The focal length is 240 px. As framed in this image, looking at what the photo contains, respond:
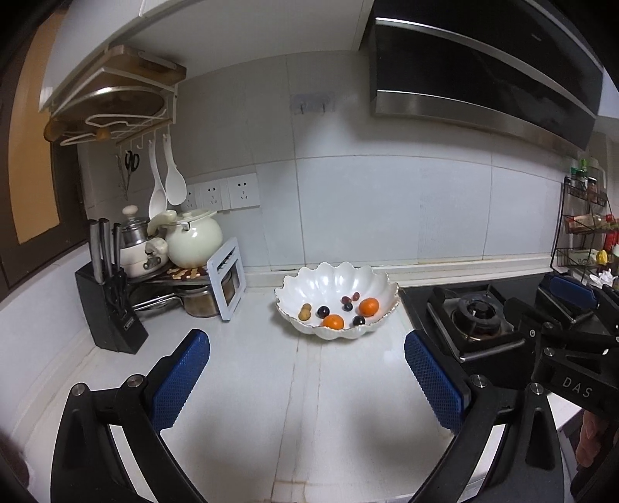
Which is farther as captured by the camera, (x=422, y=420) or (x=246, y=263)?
(x=246, y=263)

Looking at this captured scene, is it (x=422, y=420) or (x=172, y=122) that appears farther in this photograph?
(x=172, y=122)

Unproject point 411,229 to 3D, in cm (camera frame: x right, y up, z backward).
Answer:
(29.9, 9.4, -62.5)

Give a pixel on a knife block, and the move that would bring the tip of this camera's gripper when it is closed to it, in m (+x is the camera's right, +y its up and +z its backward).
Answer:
(110, 306), offset (-0.433, -0.062, -0.257)

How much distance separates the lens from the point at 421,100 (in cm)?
38.5

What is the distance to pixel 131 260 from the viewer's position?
0.508 metres

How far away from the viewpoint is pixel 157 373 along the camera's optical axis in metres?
0.073

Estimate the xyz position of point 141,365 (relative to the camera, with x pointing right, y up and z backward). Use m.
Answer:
(-0.378, -0.235, -0.409)

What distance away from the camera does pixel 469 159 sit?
1.700 feet

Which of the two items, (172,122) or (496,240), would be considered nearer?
(172,122)

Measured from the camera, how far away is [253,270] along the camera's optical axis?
71.4cm

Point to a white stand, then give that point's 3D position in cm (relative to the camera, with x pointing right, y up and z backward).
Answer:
(228, 283), at (-20.9, -5.5, -61.5)

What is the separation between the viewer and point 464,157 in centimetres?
51.8

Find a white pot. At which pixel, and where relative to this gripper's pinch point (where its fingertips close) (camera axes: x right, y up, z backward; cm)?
[194, 242], offset (-26.7, 8.2, -38.9)

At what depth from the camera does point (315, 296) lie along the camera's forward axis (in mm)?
615

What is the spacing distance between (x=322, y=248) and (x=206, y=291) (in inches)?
13.24

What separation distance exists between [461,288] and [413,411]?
1.146 ft

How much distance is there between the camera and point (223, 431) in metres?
0.289

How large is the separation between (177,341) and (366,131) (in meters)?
0.702

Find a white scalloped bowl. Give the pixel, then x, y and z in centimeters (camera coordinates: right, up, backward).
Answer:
(333, 279), at (7.3, -4.6, -64.8)

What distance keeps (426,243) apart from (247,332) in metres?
0.550
